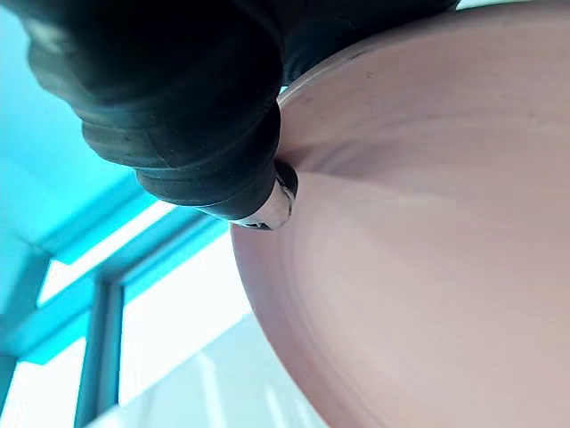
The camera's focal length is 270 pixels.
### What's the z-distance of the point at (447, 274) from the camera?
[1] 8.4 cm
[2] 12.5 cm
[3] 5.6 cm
[2] 12.5 cm

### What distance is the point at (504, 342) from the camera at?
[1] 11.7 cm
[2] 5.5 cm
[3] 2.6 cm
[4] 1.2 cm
[1] 11.7 cm

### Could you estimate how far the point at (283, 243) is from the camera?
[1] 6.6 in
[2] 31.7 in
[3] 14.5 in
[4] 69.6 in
[1] 6.6 in

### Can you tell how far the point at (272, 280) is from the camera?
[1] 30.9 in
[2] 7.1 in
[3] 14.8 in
[2] 7.1 in

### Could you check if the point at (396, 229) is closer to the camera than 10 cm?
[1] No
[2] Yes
[1] No

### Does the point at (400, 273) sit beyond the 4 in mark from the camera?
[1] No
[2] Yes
[2] Yes

